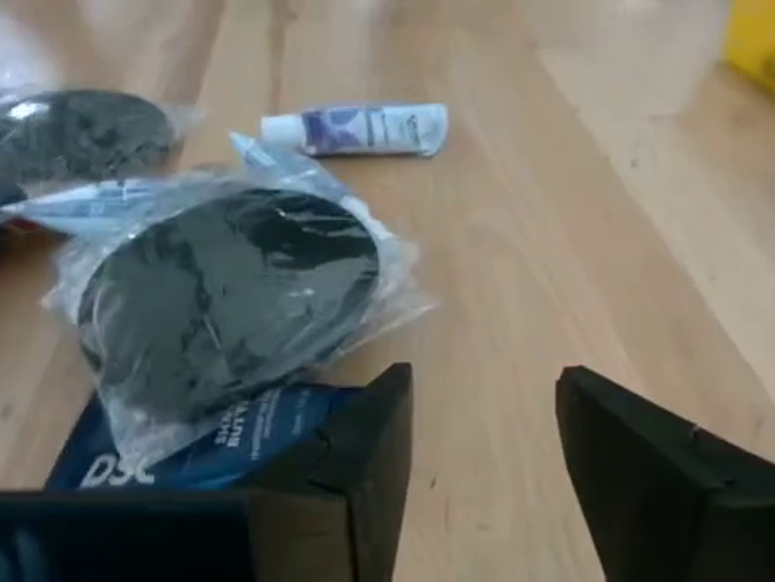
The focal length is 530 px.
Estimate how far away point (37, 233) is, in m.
0.223
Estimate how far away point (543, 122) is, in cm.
32.3
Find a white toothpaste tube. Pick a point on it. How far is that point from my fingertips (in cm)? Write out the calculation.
Where the fingertips would meet: at (483, 385), depth ≈ 10.9 cm
White toothpaste tube: at (370, 130), depth ≈ 27.4 cm
Ahead = object depth - fingertip depth = 27.4 - 10.9 = 16.5 cm
Right of the fingertips ≈ -4.3 cm
Down from the fingertips ≈ -10.4 cm
Distance = √(ahead² + right² + down²) = √(16.5² + (-4.3)² + (-10.4)²) = 20.0 cm
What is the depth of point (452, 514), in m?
0.157
